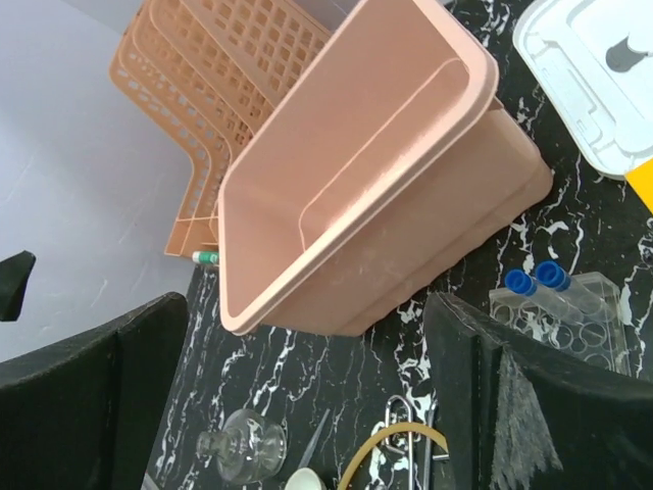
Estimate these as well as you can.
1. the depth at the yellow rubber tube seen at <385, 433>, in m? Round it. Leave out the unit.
0.38
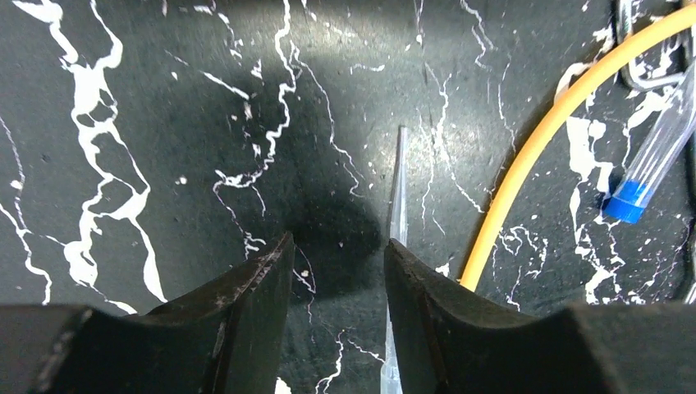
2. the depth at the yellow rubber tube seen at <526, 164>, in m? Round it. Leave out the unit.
0.15
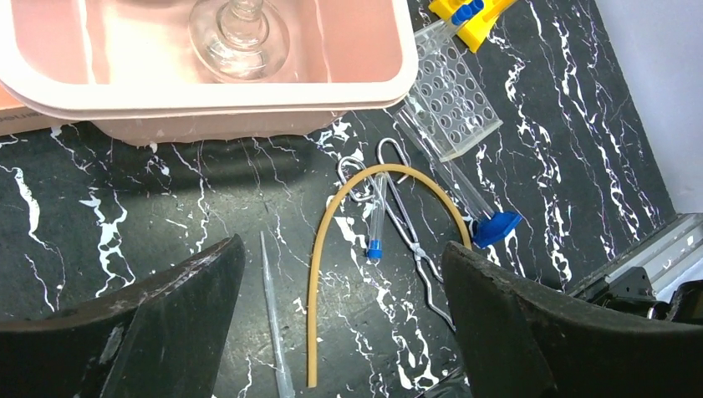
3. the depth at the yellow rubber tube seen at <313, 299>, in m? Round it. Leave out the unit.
0.32
